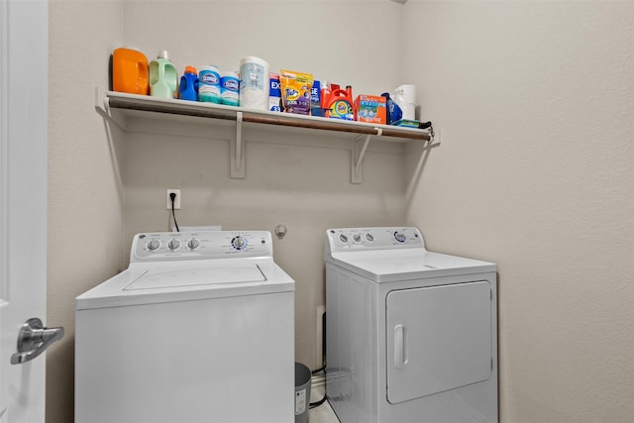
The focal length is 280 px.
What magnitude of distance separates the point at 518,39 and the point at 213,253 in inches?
72.0

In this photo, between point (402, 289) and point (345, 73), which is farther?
point (345, 73)

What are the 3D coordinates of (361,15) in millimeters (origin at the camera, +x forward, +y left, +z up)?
(2094, -324, 1443)

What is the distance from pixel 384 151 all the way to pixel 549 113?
3.41ft

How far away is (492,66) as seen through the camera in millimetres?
1462

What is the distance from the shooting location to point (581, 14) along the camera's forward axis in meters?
1.10

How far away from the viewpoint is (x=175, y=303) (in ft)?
3.10

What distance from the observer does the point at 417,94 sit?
202 cm

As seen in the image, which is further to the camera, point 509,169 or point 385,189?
point 385,189

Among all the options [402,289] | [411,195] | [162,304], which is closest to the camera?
[162,304]

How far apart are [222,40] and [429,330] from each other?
1984 millimetres

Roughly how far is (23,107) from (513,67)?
177cm

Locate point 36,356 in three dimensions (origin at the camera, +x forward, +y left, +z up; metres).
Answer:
(0.52, 0.51, -0.26)

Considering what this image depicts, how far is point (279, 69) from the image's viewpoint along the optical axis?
73.3 inches

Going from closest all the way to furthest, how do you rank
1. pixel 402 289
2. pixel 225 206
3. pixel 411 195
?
1. pixel 402 289
2. pixel 225 206
3. pixel 411 195

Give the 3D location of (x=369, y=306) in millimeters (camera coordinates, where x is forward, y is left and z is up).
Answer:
(1270, -236, -424)

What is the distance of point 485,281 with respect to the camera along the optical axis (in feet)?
4.58

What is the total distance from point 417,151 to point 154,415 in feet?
6.54

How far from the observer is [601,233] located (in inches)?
41.4

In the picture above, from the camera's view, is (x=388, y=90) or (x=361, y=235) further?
(x=388, y=90)

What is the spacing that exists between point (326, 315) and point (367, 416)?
0.64 metres

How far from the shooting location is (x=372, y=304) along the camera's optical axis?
125cm

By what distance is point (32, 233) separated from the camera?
1.82 ft
